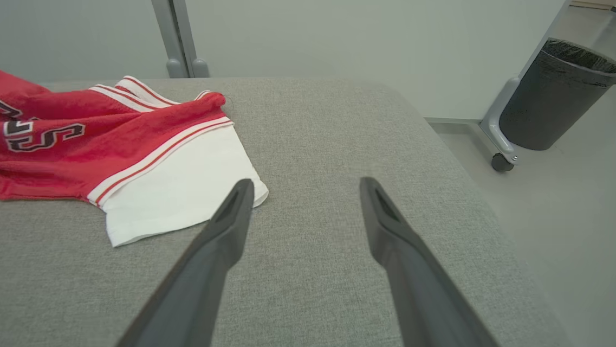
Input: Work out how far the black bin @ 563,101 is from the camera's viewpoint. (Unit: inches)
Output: Roughly 33.4 in.
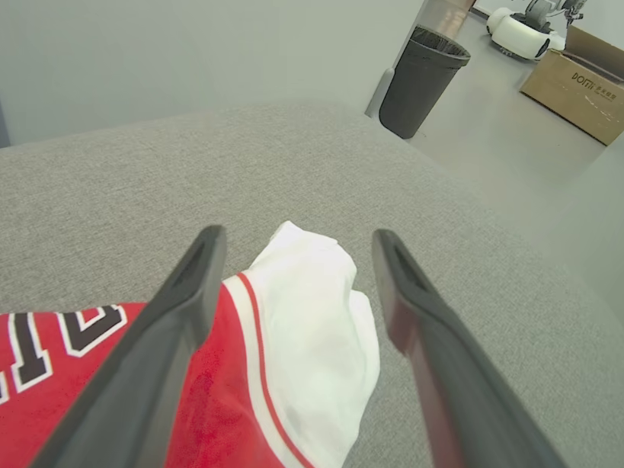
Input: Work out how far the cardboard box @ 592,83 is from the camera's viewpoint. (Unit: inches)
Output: Roughly 78.2 in.
